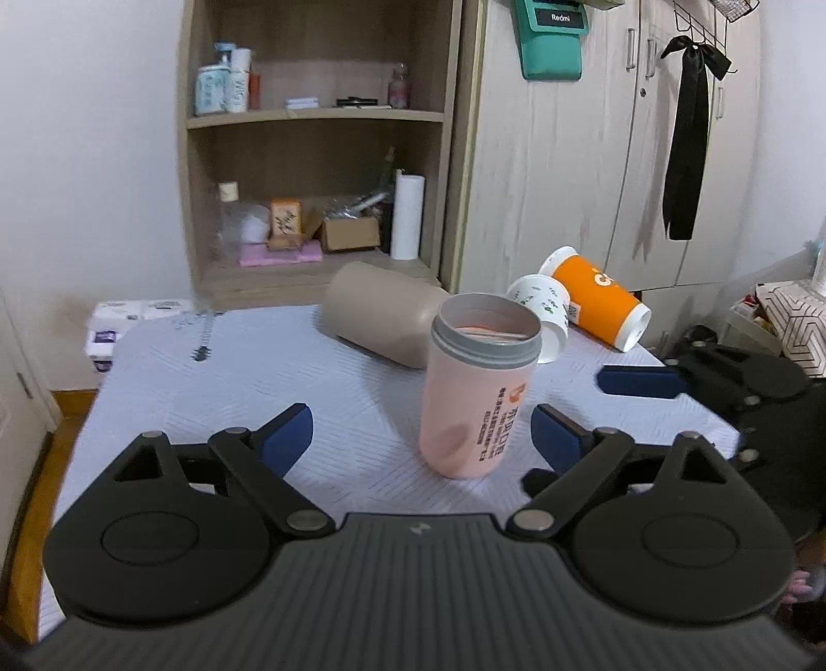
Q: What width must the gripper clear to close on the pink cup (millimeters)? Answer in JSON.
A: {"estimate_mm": 57}
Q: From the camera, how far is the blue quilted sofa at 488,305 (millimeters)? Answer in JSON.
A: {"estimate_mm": null}
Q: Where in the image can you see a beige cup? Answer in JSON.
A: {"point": [382, 313]}
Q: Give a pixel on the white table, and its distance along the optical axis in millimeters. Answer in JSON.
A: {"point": [217, 382], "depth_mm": 303}
